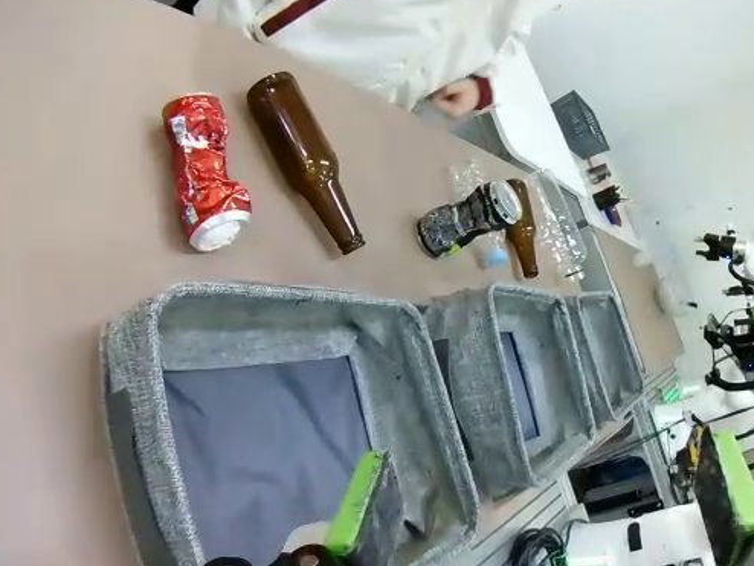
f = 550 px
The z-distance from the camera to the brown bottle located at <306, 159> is 501 mm.
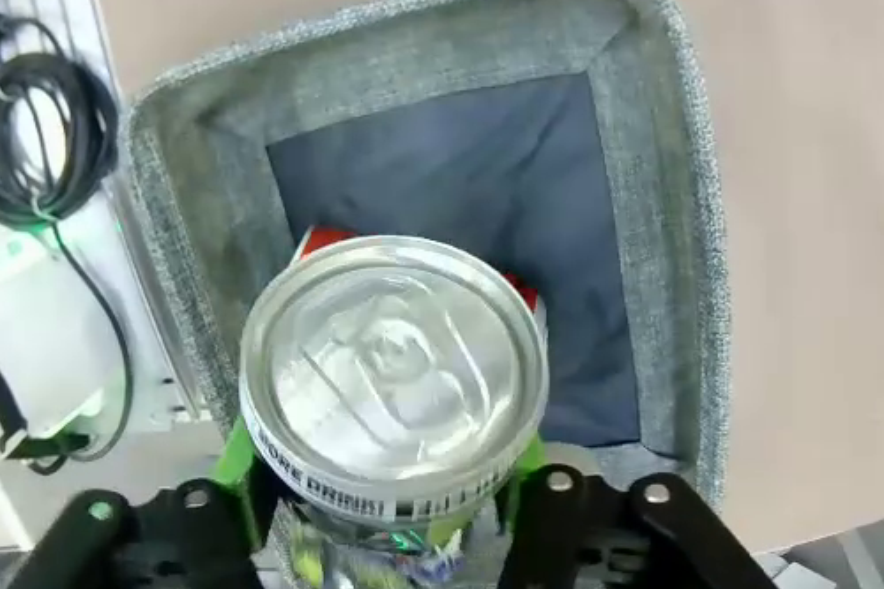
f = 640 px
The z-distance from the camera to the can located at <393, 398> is 110 mm.
